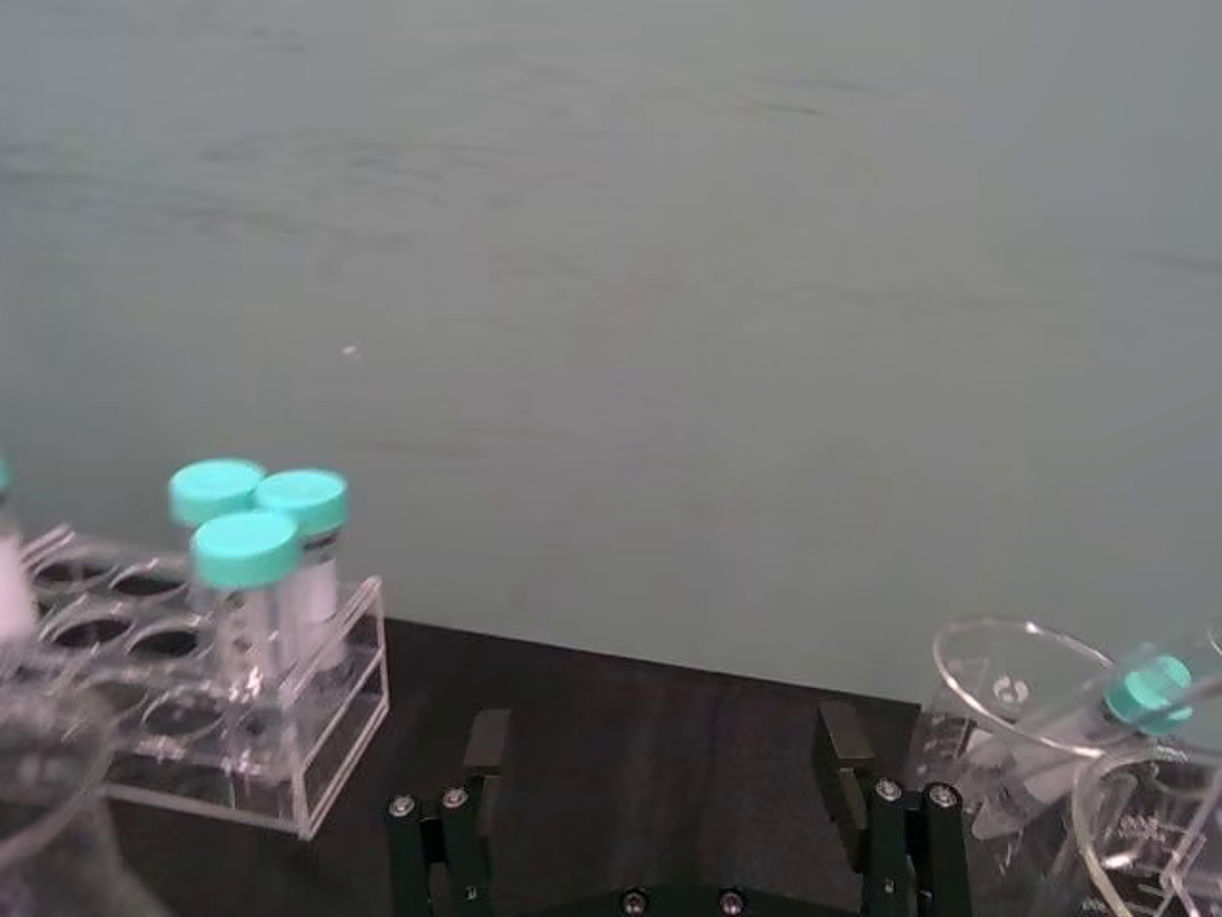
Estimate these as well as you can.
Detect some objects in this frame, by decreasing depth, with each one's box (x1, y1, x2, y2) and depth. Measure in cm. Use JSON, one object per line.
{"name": "clear tube rack", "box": [21, 525, 390, 839], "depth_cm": 35.4}
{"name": "clear glass beaker", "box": [905, 617, 1111, 789], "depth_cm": 31.0}
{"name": "tube with teal cap", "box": [168, 458, 267, 537], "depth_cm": 28.7}
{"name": "tube with teal cap", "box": [254, 470, 349, 672], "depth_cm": 28.6}
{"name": "tube with teal cap", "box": [191, 510, 302, 695], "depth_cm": 25.2}
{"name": "tube with teal cap", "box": [972, 655, 1193, 841], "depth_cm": 23.8}

